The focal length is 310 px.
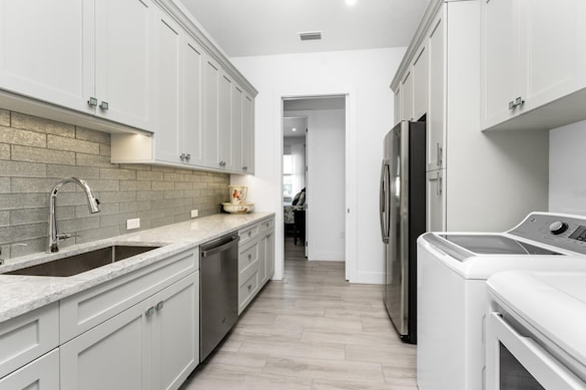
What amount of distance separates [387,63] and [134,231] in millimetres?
3473

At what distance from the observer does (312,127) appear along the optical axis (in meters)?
5.31

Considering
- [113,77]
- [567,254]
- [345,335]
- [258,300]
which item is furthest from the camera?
[258,300]

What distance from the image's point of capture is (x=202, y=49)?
2674 millimetres

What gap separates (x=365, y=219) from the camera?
4028 millimetres

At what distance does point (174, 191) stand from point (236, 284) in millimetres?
994

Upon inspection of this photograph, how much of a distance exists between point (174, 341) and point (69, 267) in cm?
66

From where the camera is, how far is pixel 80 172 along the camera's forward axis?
5.79ft

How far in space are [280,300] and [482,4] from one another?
119 inches

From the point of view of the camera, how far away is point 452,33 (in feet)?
6.72

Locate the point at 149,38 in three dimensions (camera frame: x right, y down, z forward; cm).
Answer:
(-90, -99, 194)

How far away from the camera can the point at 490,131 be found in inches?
79.8

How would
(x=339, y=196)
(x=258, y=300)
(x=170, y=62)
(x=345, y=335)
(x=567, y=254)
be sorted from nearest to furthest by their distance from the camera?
(x=567, y=254) < (x=170, y=62) < (x=345, y=335) < (x=258, y=300) < (x=339, y=196)

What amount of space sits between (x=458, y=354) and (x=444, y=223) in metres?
1.02

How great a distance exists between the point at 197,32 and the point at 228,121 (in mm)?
975

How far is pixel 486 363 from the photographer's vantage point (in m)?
1.09

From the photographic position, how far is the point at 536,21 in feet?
4.76

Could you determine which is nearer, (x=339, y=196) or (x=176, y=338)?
(x=176, y=338)

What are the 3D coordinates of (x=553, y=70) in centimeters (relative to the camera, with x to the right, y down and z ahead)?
(111, -53, 134)

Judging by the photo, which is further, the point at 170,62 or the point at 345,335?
the point at 345,335

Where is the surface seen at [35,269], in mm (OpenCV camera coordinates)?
(-1154, 332, 1378)

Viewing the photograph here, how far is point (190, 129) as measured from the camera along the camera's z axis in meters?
2.49

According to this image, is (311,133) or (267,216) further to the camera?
(311,133)
